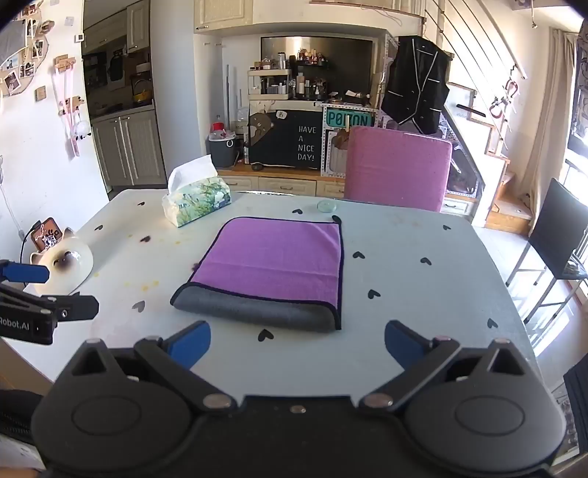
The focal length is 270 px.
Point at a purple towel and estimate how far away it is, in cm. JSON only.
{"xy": [264, 271], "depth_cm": 53.8}
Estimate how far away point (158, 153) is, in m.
2.20
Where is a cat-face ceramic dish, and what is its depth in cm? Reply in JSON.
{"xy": [68, 261], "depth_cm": 43.9}
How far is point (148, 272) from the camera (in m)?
0.53
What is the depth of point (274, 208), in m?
0.74
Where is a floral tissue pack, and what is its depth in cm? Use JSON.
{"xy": [197, 191], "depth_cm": 66.8}
